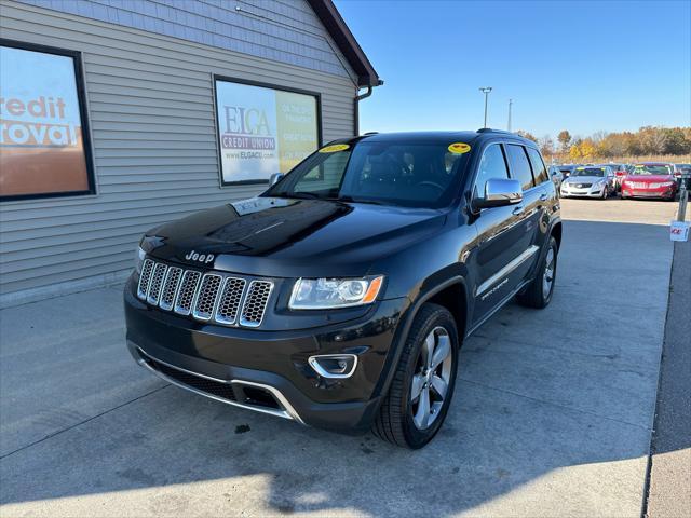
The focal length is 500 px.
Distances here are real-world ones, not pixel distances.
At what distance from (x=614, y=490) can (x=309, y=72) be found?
8.57 metres

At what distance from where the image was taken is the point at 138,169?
6.72m

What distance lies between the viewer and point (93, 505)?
7.84 ft

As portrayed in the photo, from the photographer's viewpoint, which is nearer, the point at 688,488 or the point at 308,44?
the point at 688,488

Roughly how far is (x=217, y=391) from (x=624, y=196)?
22.2m

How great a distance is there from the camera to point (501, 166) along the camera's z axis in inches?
158

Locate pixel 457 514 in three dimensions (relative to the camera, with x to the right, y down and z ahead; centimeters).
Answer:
(52, 118, 233)

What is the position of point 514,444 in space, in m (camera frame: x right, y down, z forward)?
(0.97, 1.06, 2.88)

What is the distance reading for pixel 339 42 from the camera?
32.7 feet

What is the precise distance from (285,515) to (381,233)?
1.44 m

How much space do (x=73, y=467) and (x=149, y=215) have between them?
4.77 m

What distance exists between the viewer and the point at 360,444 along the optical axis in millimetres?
2898

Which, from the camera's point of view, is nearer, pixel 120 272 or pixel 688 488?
pixel 688 488

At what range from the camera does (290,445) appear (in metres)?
2.87

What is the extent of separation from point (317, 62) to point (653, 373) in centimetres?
794

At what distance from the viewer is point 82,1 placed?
587 centimetres

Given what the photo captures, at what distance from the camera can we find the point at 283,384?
2.28 meters

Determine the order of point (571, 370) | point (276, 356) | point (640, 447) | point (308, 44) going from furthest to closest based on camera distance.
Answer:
point (308, 44), point (571, 370), point (640, 447), point (276, 356)

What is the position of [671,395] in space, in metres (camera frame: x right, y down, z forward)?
(2.24, 0.94, 3.46)

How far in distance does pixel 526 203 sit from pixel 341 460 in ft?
9.28

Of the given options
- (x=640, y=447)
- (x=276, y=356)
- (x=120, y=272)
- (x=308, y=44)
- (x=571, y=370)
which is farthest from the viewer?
(x=308, y=44)

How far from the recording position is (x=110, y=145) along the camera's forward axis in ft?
20.8
